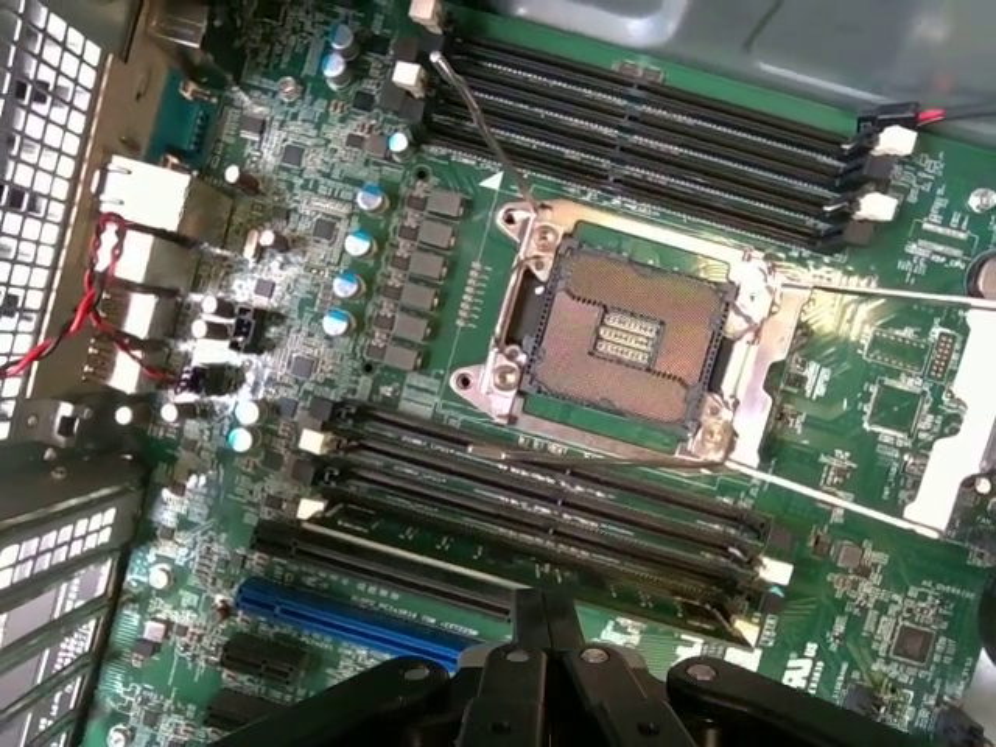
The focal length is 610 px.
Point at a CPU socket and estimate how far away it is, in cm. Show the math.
Position in the image: (631, 335)
Endpoints: (540, 313), (714, 363)
Size in the image = sqrt((714 - 540)^2 + (363 - 313)^2) = 181 px
Physical size ≈ 5.9 cm
Depth = focal length * physical size / size in the image = 610 * 5.9 / 181 = 19.9 cm
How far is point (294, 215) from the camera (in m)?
0.204
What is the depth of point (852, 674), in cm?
20.4
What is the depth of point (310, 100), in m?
0.202
